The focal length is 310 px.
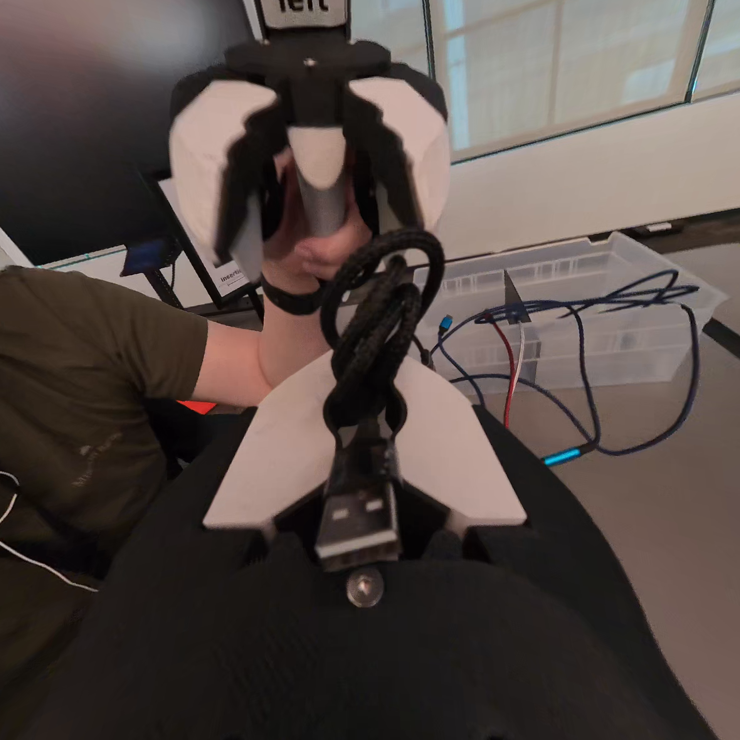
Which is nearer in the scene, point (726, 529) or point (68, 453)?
point (726, 529)

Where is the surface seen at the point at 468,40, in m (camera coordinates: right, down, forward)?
(0.637, -2.132, 2.007)

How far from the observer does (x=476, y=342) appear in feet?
1.075

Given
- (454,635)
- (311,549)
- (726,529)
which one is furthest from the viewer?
(726,529)

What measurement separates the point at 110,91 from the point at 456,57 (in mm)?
2069

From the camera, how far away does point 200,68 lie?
3.512ft

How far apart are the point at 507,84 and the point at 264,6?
281.2 cm

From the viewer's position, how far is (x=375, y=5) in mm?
1982

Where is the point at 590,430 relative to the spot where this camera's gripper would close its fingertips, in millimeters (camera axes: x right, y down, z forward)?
(223, 67, 167)

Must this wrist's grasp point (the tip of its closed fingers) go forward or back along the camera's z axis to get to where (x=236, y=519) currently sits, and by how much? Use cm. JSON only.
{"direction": "back", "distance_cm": 8.1}

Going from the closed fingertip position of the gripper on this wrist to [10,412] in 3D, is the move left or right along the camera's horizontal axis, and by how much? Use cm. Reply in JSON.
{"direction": "left", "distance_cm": 32.4}

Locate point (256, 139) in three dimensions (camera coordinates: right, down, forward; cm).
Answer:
(-3.7, -7.4, 10.0)

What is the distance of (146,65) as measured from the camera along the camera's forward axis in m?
1.089

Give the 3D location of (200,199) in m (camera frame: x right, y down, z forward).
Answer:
(-0.043, -0.044, 0.079)

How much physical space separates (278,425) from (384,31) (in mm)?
2979

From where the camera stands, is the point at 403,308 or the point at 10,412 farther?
the point at 10,412

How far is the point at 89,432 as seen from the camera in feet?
1.074

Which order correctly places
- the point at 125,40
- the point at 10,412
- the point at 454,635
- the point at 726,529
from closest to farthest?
the point at 454,635 → the point at 726,529 → the point at 10,412 → the point at 125,40

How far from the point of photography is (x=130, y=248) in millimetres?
1524

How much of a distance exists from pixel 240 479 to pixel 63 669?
455 mm

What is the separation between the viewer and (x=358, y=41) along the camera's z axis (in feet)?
0.485

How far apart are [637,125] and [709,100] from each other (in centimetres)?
37.6

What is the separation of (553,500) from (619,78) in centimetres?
312.8

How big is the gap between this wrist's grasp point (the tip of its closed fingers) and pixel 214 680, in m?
0.116

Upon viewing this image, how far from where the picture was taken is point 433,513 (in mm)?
66

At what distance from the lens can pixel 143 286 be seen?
2702 millimetres

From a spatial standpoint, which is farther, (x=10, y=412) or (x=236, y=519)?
(x=10, y=412)
